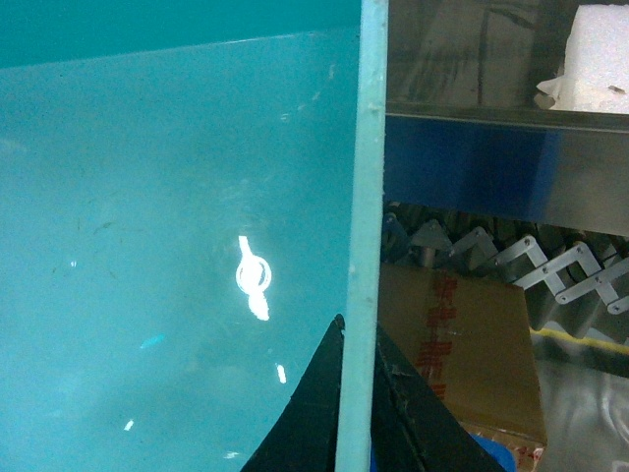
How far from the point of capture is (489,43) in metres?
0.443

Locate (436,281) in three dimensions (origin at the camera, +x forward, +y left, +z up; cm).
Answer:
(96.5, -28.6, -9.3)

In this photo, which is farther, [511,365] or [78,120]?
[511,365]

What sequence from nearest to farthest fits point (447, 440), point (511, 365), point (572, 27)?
point (447, 440) → point (572, 27) → point (511, 365)

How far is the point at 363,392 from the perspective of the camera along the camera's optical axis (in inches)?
2.85

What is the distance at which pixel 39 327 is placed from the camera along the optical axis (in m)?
0.178

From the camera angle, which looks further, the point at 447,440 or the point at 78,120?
the point at 78,120

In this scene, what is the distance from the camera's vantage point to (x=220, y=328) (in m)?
0.165

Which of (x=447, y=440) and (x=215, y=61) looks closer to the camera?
(x=447, y=440)

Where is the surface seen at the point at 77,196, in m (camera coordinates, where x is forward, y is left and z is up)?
(0.182, 0.114, 0.022)

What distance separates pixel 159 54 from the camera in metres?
0.185

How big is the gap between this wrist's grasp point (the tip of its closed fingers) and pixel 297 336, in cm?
5.9

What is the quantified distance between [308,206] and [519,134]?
0.709 ft

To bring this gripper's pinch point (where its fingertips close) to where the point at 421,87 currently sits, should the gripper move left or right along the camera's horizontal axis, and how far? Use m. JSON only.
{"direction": "right", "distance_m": 0.094}

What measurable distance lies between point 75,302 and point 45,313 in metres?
0.015

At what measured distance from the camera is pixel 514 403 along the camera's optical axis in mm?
654

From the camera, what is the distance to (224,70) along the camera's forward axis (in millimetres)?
173

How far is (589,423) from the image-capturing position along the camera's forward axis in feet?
2.667

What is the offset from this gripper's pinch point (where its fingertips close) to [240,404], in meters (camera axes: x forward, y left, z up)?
(0.055, 0.041, -0.041)

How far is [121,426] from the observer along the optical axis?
16.6 centimetres

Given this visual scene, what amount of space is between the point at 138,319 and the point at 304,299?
3.03 inches

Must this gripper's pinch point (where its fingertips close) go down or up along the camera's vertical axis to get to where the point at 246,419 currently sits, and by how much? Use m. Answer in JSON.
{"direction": "down", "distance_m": 0.047}

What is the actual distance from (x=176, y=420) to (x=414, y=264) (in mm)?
910

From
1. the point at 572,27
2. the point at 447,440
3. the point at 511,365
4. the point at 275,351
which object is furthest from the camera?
the point at 511,365

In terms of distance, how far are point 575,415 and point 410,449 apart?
0.981 m

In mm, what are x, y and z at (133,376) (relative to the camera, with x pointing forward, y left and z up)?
(167, 80, -57)

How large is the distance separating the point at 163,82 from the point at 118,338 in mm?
117
